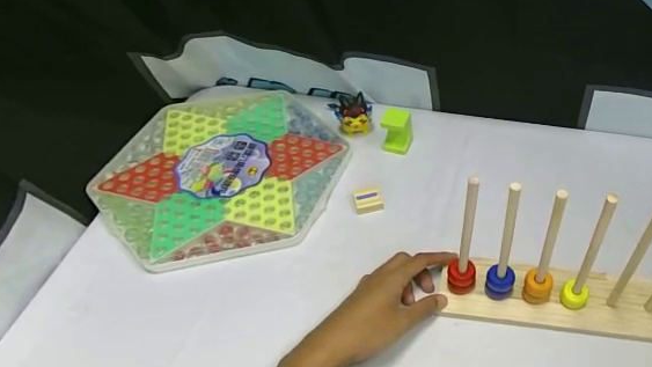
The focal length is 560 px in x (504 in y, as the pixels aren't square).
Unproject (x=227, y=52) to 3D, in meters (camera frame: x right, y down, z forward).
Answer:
(-0.126, -0.195, 0.795)

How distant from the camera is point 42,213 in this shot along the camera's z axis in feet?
2.22

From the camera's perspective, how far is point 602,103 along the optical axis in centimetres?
64.7

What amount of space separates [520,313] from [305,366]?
0.21 meters

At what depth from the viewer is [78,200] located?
0.73 meters

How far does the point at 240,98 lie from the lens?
0.81 metres

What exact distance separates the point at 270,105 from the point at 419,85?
19.6 centimetres

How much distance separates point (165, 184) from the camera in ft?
2.38

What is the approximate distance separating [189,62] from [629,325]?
0.62 meters

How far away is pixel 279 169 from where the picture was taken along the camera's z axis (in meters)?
0.71

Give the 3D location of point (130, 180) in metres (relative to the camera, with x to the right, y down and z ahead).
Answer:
(-0.213, -0.009, 0.743)

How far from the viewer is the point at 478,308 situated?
56.7cm

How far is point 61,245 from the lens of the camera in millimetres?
708

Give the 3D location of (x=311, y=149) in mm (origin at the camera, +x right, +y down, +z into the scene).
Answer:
(-16, -47, 729)

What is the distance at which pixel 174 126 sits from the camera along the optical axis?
0.79 m
